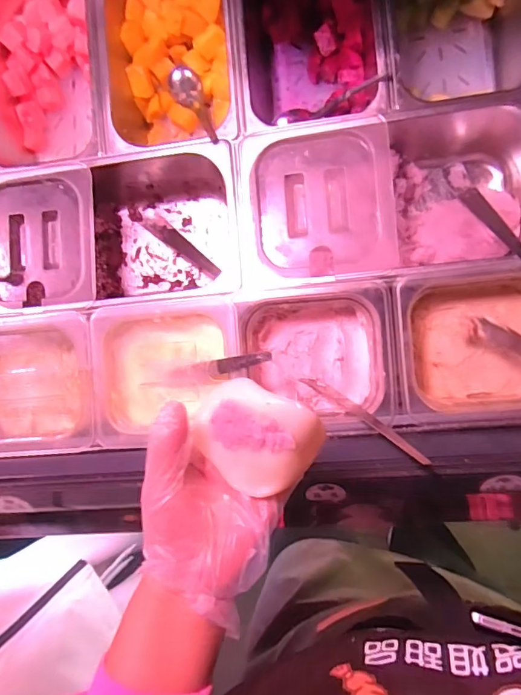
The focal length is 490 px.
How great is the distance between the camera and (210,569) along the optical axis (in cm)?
33.1

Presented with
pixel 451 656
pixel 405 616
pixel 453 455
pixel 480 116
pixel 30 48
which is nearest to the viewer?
pixel 451 656

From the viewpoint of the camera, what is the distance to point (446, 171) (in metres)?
0.589

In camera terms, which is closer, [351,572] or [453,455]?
[453,455]

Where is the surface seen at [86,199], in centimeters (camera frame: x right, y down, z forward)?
(-20.5, -17.4, 57.0)

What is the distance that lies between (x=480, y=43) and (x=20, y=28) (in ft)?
1.893

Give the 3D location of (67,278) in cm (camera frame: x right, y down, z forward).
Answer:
(-23.0, -8.3, 58.1)

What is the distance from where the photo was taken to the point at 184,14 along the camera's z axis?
0.591m

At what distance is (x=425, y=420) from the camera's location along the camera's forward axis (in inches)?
19.67

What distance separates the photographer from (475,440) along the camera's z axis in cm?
50.8

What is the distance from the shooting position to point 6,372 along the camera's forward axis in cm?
61.6

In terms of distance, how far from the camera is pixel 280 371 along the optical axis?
592mm

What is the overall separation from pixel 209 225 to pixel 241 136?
138mm

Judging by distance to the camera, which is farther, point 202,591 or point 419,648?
point 202,591

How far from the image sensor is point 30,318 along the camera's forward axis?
572mm

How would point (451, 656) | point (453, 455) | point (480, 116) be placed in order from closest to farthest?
point (451, 656)
point (453, 455)
point (480, 116)

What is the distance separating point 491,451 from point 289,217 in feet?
1.082

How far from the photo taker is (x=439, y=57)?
0.589m

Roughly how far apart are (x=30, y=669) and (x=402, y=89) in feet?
2.477

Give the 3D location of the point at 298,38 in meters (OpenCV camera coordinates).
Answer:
(0.049, -0.399, 0.627)

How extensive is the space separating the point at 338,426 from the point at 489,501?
44.4 centimetres

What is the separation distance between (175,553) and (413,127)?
0.537 m

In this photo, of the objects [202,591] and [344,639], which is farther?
[202,591]
